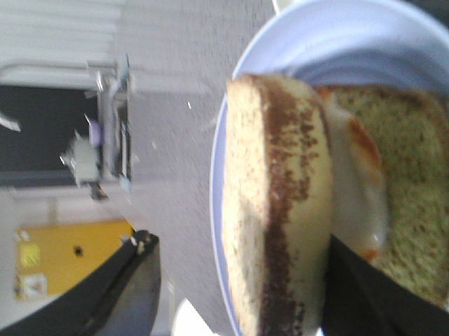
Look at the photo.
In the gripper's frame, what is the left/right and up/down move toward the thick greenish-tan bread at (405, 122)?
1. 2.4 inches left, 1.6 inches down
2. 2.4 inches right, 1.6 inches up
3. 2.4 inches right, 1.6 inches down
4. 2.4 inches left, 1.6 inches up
2

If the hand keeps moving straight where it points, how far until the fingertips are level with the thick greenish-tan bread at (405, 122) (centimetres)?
2.3 centimetres

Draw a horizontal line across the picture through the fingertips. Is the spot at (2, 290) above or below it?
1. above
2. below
2

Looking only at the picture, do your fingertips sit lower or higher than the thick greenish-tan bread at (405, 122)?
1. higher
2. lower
2

